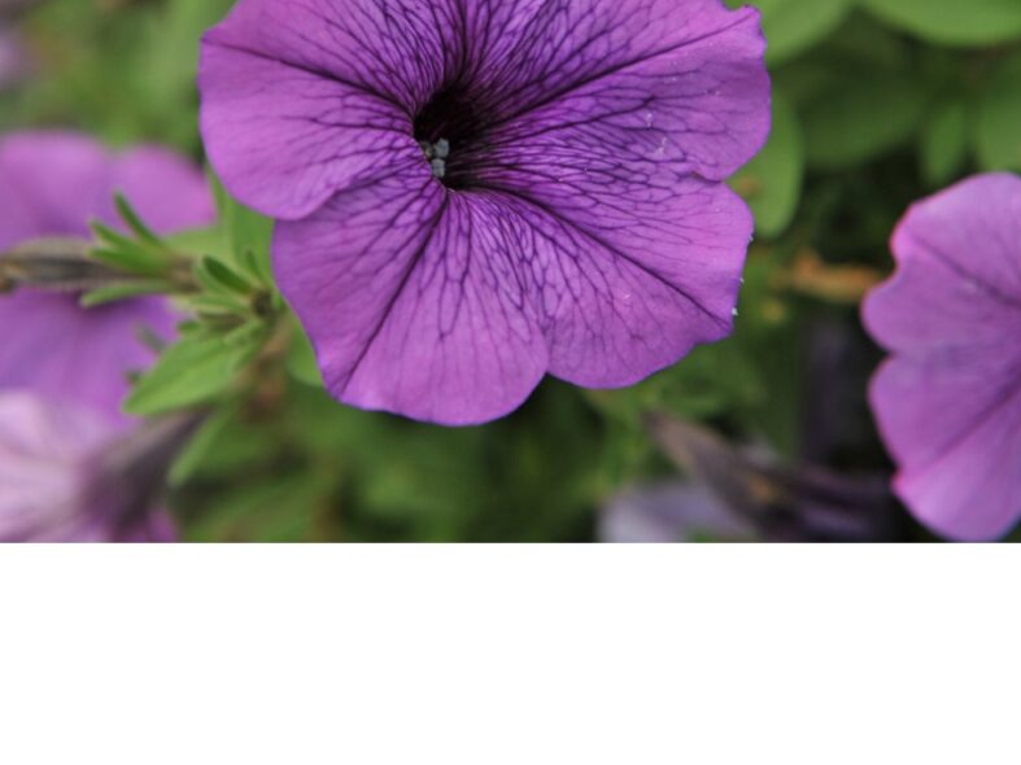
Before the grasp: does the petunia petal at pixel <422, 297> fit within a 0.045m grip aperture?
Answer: yep
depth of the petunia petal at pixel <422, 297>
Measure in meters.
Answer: 0.210m
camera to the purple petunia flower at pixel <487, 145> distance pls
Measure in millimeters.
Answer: 226mm
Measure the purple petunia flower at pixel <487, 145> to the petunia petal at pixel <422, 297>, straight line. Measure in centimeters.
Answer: 2.4cm
